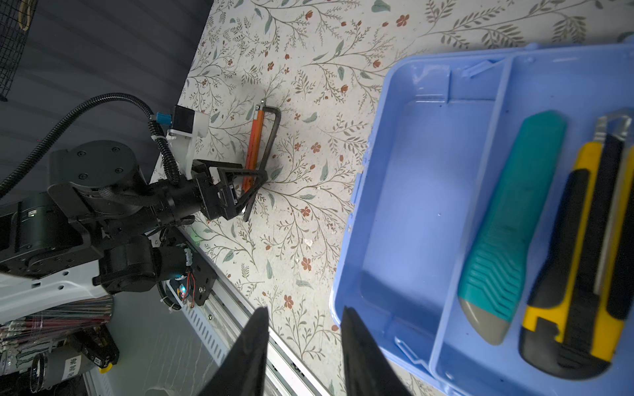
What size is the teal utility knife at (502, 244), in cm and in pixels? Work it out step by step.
Actual size ≈ 15.7 cm
Endpoints: (477, 333), (540, 113)
Apparent size = √((540 - 477)² + (333 - 113)²) = 229 px
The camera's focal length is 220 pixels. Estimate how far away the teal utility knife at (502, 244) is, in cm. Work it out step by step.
Depth = focal length × actual size / apparent size = 220 × 15.7 / 229 = 15.1 cm
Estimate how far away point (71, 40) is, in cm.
44.4
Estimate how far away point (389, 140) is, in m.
0.274
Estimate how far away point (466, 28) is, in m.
0.266
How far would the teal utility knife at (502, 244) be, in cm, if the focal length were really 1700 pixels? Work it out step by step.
Depth = focal length × actual size / apparent size = 1700 × 15.7 / 229 = 116.6 cm
